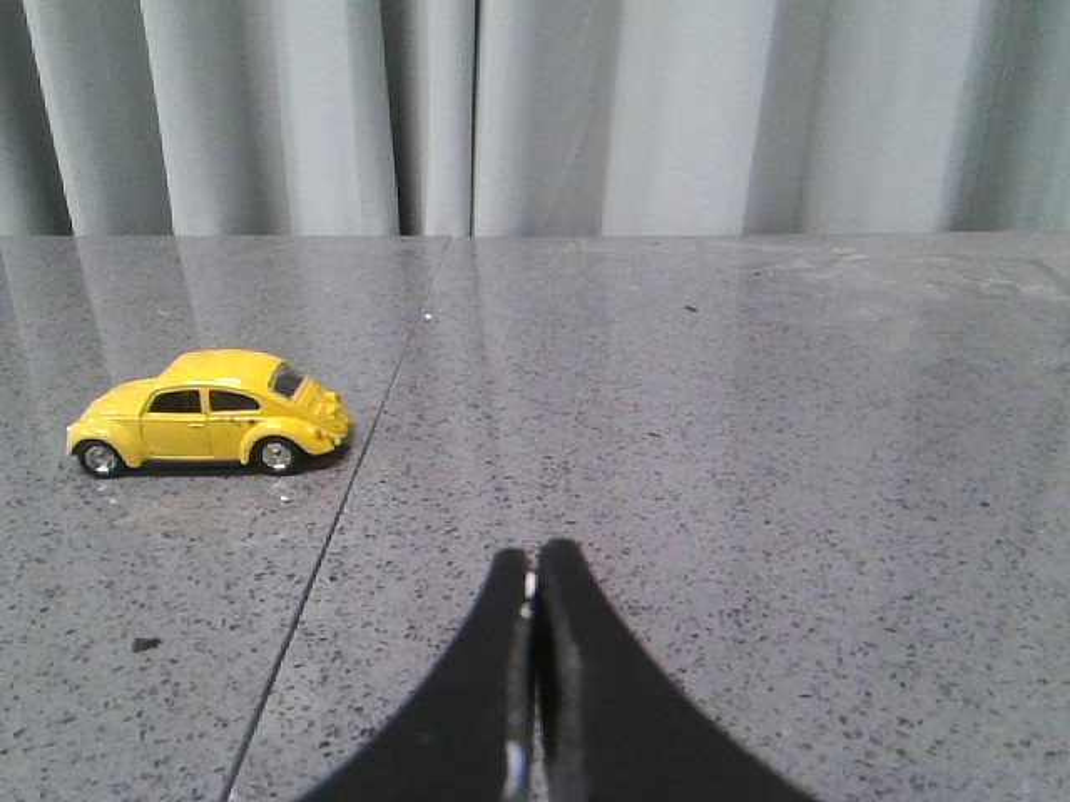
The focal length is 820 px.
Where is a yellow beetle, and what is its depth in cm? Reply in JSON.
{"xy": [209, 413], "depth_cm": 31.9}
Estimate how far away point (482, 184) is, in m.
0.67
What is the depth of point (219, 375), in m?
0.32
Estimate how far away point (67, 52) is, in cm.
65.1
